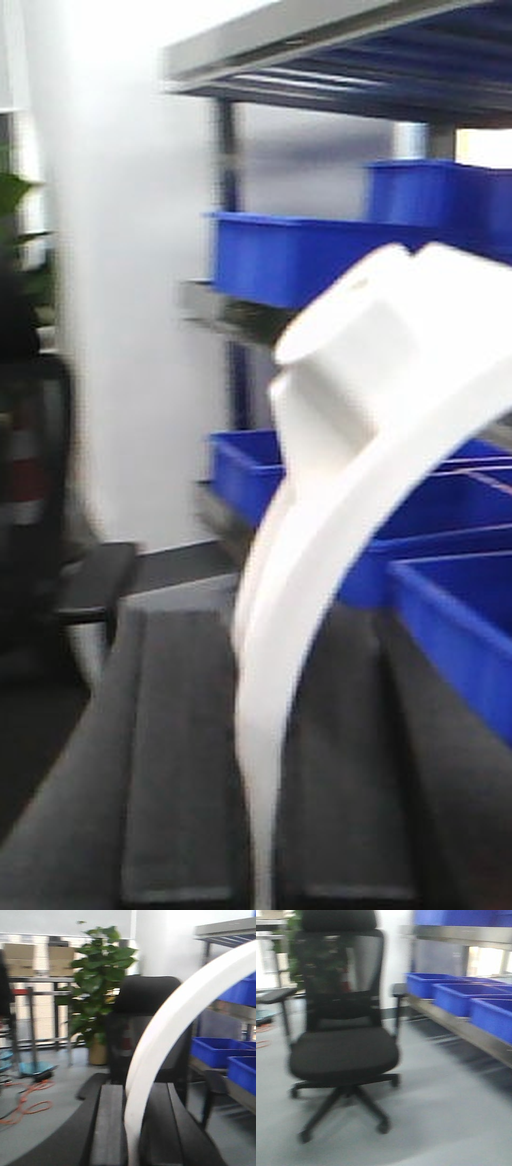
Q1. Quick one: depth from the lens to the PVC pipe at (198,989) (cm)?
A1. 8.1 centimeters

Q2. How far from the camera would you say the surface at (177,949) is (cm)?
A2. 225.8 centimeters

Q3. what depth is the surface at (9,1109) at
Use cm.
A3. 219.5 centimeters

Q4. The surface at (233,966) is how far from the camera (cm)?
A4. 8.0 centimeters

